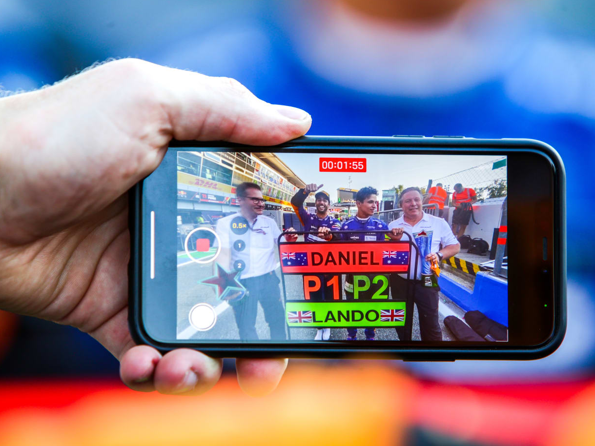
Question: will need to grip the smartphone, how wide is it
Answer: Approximately 0.075 m

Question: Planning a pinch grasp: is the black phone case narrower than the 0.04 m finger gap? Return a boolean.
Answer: False

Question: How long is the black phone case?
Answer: Approximately 0.149 m

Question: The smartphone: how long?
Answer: Approximately 0.149 m

